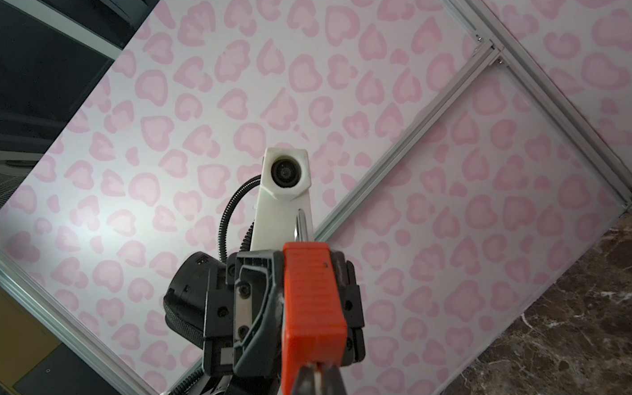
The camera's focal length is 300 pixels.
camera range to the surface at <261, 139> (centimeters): 64.6
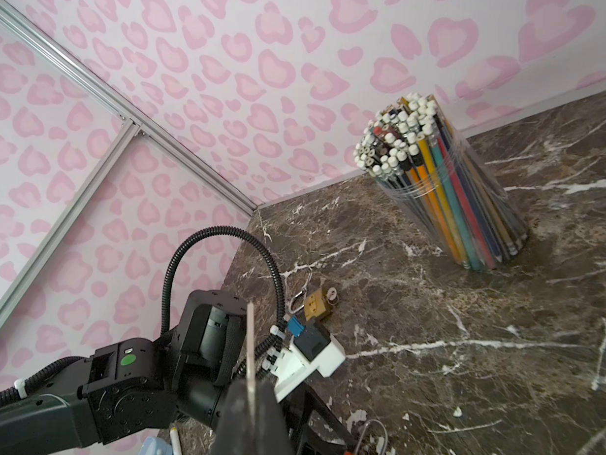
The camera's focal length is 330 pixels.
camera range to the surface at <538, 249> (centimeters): 38.0
